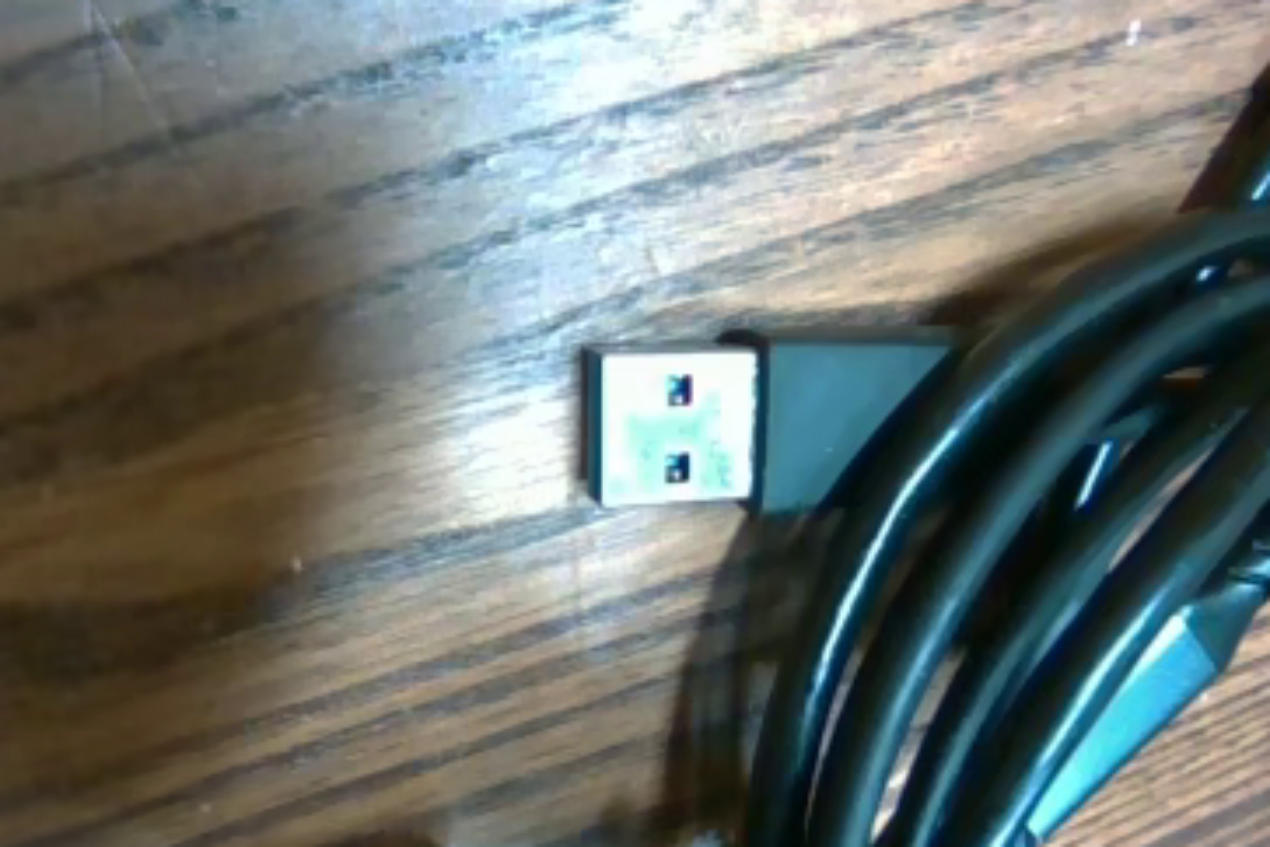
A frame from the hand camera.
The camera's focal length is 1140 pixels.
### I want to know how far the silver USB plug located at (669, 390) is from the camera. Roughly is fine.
9 centimeters.

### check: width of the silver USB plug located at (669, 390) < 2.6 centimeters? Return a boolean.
True

